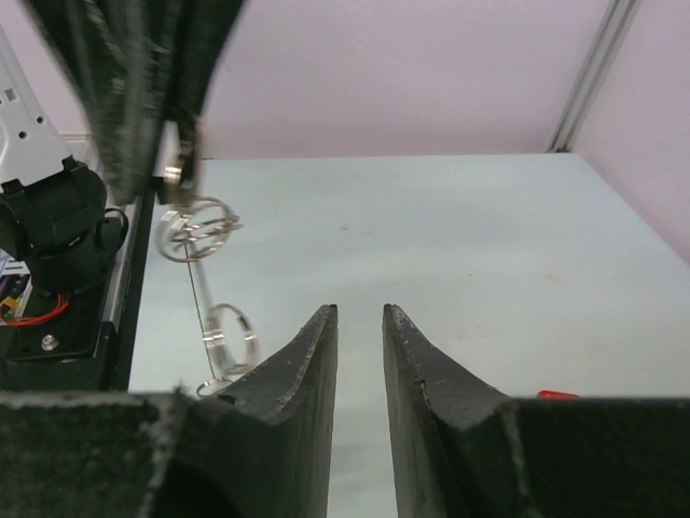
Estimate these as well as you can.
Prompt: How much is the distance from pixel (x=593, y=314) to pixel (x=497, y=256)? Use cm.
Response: 13.2 centimetres

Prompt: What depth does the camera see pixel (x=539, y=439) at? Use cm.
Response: Looks like 3.2 centimetres.

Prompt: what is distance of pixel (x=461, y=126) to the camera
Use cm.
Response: Looks like 81.5 centimetres.

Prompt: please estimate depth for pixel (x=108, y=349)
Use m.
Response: About 0.448 metres.

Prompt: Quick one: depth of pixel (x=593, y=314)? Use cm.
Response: 53.4 centimetres.

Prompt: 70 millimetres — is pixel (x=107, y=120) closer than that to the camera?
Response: no

